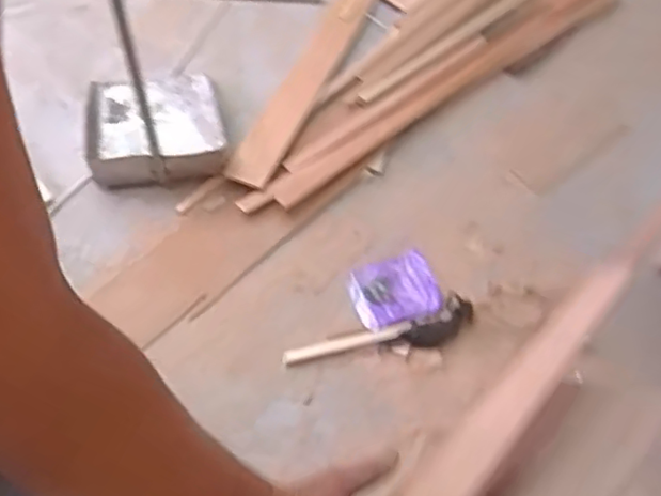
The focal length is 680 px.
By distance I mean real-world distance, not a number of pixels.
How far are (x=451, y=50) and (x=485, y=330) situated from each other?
742 millimetres

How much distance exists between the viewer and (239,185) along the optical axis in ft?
4.947

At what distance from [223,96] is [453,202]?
600 millimetres

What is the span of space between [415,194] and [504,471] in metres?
1.013

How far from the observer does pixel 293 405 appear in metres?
1.342

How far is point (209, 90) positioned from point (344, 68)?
340 millimetres

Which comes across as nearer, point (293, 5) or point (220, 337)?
point (220, 337)

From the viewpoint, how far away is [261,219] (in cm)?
147.7

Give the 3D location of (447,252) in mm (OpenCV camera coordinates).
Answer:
(260, 11, 1505)

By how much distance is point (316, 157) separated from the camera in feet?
5.177

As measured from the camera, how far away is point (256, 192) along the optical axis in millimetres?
1495

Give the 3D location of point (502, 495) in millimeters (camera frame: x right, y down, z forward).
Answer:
(146, 210, 577)

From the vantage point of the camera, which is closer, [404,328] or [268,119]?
[404,328]

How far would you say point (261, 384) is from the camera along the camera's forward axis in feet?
4.472

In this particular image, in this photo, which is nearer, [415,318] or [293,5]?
[415,318]

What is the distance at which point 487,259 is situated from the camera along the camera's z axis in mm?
1484

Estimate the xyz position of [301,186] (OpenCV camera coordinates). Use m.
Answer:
(-0.066, -0.141, 1.558)

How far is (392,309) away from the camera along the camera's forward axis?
1.416 m

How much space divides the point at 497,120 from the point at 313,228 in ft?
1.684

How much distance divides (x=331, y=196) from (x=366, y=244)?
144mm

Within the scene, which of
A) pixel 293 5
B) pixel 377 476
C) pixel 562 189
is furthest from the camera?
pixel 293 5

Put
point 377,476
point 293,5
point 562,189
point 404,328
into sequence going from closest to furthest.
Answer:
point 377,476, point 404,328, point 562,189, point 293,5

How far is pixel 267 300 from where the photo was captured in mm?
1445
